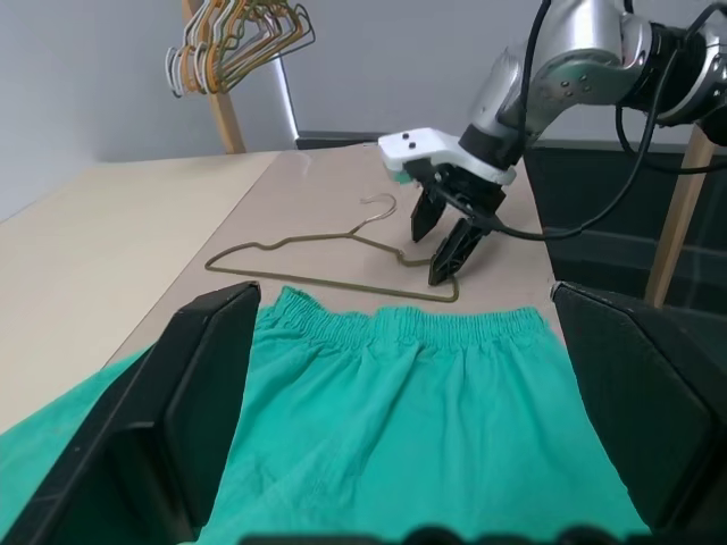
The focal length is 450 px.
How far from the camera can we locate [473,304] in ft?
1.24

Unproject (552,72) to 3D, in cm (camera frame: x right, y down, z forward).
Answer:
(13.2, -13.8, 30.3)

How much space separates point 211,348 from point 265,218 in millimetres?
505

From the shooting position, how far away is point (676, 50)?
293 mm

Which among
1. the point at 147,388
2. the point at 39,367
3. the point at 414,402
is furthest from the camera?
the point at 39,367

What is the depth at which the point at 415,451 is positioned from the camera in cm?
26.6

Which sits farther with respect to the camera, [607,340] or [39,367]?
[39,367]

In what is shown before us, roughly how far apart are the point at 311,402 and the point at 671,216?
2.351 ft

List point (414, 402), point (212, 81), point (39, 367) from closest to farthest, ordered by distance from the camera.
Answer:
point (414, 402)
point (39, 367)
point (212, 81)

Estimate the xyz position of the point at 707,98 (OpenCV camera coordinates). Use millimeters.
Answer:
(239, -120, 300)

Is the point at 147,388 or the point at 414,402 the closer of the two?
the point at 147,388

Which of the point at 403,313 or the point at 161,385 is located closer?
the point at 161,385

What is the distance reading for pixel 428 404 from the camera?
289mm

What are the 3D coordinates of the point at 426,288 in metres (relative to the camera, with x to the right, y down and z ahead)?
(0.060, 0.015, 0.404)

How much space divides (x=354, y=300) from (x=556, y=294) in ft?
1.01

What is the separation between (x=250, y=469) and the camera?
0.898 feet

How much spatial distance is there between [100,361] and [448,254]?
316mm

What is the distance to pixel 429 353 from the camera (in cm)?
32.2

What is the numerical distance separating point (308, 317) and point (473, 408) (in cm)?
14.9

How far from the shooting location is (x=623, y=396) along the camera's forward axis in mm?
77

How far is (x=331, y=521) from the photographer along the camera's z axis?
0.24 m

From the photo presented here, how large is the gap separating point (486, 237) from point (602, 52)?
201 mm

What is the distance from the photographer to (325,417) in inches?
11.68
